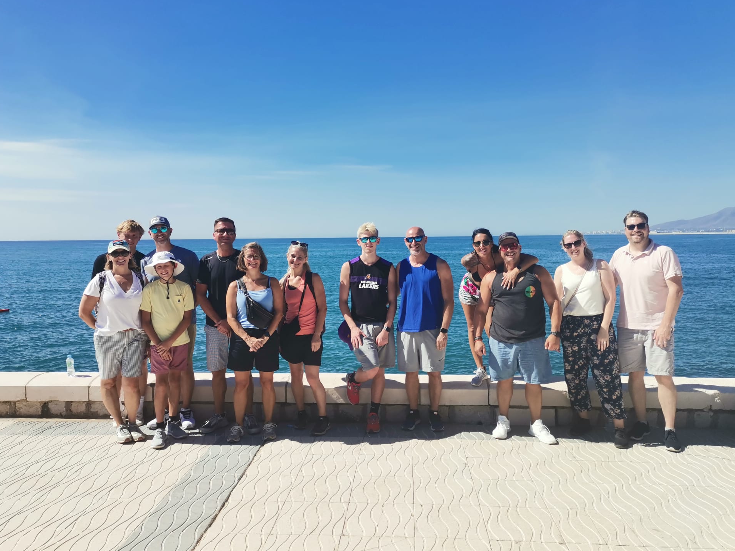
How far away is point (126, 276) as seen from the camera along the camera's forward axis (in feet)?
15.1

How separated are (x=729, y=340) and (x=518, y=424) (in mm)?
20741

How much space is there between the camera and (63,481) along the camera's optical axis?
12.5 ft

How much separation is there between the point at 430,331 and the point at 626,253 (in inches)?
85.6

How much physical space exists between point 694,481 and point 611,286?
1.81 m

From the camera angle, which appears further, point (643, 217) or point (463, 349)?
point (463, 349)

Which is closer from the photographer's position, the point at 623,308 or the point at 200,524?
the point at 200,524

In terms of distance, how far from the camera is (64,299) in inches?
1386

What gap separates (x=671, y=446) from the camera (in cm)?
425

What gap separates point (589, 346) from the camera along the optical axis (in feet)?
14.7

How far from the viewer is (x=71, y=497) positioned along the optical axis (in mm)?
3564

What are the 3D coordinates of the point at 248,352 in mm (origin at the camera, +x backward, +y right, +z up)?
(-4586, -1257, -812)

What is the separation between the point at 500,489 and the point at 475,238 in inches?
104

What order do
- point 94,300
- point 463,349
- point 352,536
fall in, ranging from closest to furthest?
point 352,536, point 94,300, point 463,349

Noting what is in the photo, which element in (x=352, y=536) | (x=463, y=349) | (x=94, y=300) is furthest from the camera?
(x=463, y=349)

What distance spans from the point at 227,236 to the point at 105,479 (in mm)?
2597

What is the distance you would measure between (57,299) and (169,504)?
4029 centimetres

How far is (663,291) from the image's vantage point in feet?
14.3

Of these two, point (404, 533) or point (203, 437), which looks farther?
point (203, 437)

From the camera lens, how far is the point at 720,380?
5091mm

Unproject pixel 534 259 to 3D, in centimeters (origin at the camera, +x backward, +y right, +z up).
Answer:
(-470, 179, 17)

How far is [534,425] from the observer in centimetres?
460

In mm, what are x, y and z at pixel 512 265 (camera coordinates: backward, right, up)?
(-4550, 1509, 100)
